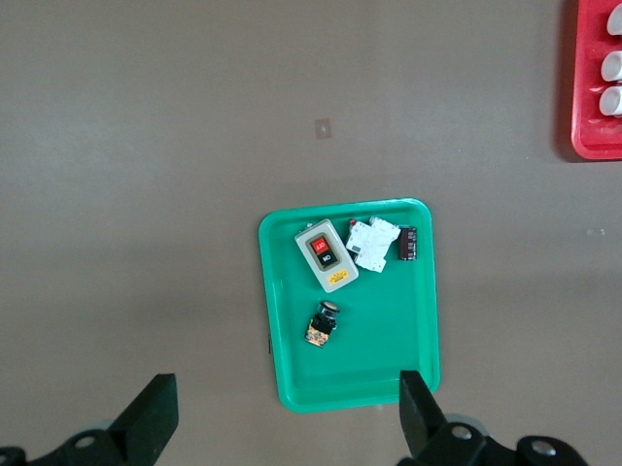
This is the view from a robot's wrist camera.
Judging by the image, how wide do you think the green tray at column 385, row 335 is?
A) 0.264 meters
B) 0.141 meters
A
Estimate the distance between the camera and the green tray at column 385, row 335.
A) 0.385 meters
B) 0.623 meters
B
